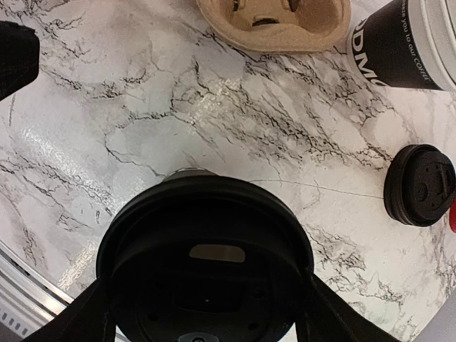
Operator: To get the brown pulp cup carrier closer to the gripper, should someone slide it left or right in the camera image?
Robot: left
Operator: Turn this picture through a half turn: is the black plastic lid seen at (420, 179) then on the left or right of it?
Robot: left
Operator: After mirroring the image top-to-bottom, on which side of the gripper, left or right, would the black plastic lid sit?
Robot: right
Operator: If each object's y is its pixel distance from the top edge of the image, which is nearer zero, the brown pulp cup carrier or the black plastic lid?
Robot: the brown pulp cup carrier
Operator: Should someone push the brown pulp cup carrier rightward, as the camera sees it, to bring it within the gripper's reach?
Robot: no
